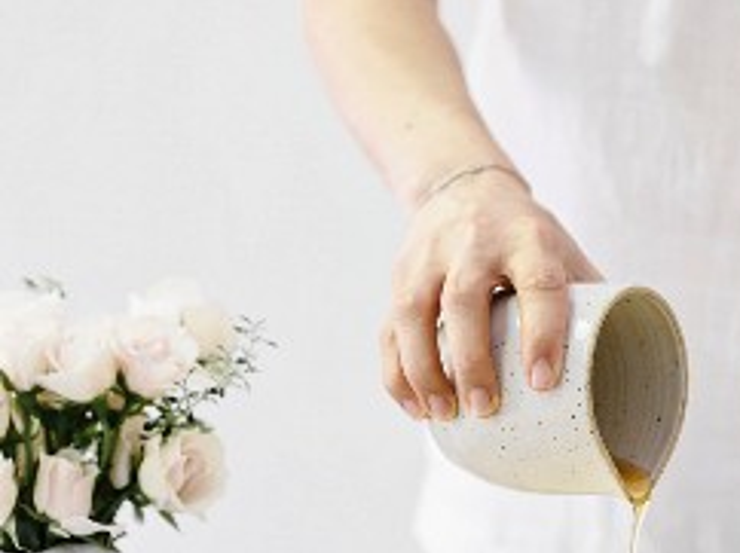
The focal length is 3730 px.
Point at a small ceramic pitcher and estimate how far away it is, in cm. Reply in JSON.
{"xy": [585, 401], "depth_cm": 158.8}
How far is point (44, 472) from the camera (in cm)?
176.2
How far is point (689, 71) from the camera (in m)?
2.069
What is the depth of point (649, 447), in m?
1.701
